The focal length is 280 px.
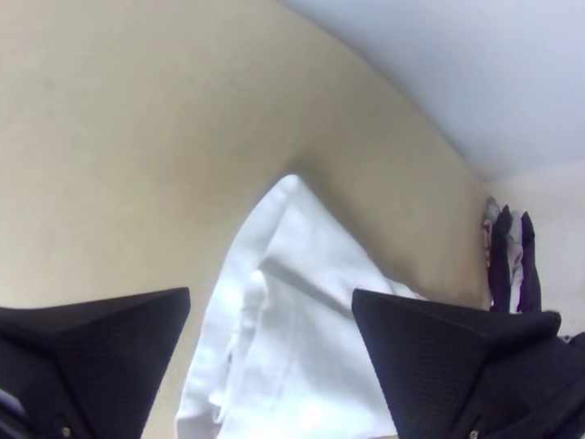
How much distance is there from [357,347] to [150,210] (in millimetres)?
188

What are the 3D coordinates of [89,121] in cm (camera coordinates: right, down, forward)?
(-12.2, -6.1, 13.0)

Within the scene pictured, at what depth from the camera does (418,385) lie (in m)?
0.064

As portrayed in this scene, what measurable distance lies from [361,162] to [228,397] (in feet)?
0.804

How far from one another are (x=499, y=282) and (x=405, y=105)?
0.498 metres

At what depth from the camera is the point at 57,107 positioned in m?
0.116

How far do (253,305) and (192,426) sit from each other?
0.322ft

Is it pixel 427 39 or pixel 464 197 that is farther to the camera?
pixel 464 197

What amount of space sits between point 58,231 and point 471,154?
1044mm

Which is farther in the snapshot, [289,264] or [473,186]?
[473,186]

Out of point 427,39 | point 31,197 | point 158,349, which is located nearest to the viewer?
point 158,349

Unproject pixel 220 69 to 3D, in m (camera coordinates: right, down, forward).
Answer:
(-0.054, -0.118, 0.192)

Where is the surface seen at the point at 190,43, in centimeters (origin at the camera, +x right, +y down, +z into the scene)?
(-7.7, -13.9, 17.8)

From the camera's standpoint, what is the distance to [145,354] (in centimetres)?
6.8

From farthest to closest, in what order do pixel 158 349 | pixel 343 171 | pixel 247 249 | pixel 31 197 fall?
pixel 343 171, pixel 247 249, pixel 31 197, pixel 158 349

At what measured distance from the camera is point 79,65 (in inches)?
4.89

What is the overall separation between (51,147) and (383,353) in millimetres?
194

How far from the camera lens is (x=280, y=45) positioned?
0.775 feet

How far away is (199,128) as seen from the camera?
17.6 centimetres

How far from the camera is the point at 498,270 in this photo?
1.779 ft

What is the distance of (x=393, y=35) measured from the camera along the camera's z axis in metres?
0.425

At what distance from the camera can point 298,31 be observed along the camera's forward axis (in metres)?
0.257

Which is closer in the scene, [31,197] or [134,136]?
[31,197]
